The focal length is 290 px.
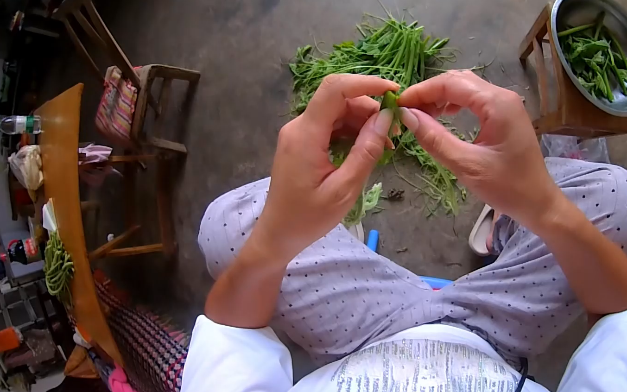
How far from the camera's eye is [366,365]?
10.21 inches

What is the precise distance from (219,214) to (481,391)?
354 millimetres

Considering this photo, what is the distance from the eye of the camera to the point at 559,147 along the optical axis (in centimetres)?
52.6

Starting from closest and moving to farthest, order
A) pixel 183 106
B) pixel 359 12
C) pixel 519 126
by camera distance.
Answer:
pixel 519 126, pixel 359 12, pixel 183 106

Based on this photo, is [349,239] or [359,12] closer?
[349,239]

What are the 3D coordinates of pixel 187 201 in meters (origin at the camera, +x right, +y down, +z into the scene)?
(-0.545, 0.032, 1.146)

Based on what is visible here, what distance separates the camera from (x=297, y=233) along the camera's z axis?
19.4 centimetres

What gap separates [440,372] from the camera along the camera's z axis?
236 mm

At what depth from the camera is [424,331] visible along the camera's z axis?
1.218 feet

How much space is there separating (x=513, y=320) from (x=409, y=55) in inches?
25.80

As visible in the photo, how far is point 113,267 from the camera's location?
128.7 cm

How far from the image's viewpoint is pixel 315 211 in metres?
0.184

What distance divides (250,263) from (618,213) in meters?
0.382

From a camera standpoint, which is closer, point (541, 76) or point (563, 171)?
point (563, 171)

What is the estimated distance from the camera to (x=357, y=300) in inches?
16.71

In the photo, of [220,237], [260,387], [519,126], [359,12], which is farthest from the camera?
[359,12]

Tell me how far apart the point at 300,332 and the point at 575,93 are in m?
0.631

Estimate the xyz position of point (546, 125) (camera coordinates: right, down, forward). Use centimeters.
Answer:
(51.0, -15.0, 46.2)

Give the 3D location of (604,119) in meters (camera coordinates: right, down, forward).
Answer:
(0.543, -0.136, 0.312)

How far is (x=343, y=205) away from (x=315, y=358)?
0.397m

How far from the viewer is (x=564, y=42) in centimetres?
31.3

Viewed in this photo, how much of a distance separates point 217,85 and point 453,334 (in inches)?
41.96
